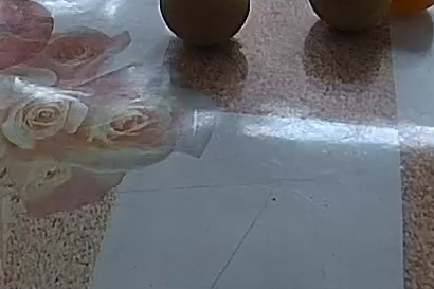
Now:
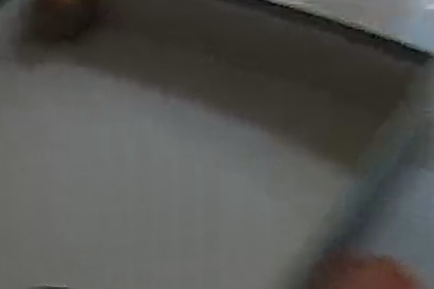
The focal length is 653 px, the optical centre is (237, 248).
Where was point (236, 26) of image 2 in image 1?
out of view
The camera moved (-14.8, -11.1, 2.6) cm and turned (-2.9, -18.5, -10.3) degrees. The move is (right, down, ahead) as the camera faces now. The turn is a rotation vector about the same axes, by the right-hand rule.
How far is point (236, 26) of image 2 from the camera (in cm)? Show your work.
Match in image 1: out of view, so can't triangulate
Estimated depth ≈ 25.5 cm
